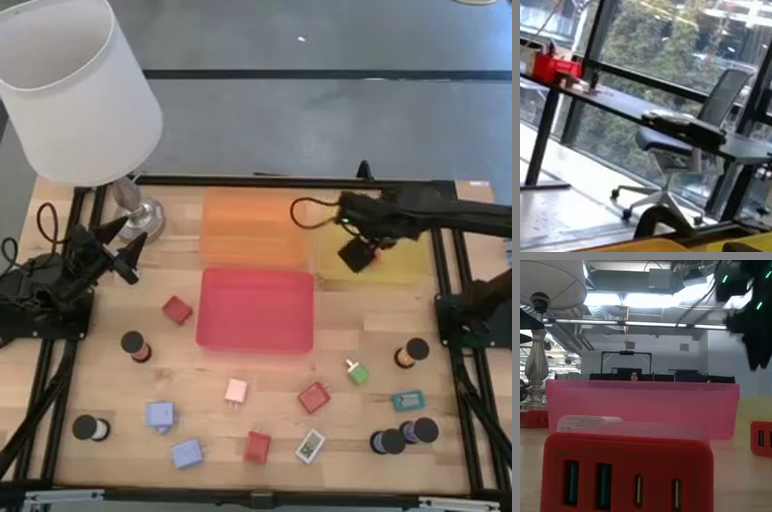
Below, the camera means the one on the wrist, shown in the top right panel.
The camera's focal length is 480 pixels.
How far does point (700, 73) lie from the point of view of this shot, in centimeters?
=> 383.0cm
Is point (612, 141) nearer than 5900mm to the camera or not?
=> Yes
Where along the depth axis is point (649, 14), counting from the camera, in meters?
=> 4.074m
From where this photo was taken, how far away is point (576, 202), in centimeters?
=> 315.5cm
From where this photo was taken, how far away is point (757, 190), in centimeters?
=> 267.4cm
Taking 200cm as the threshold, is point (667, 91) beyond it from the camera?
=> Yes
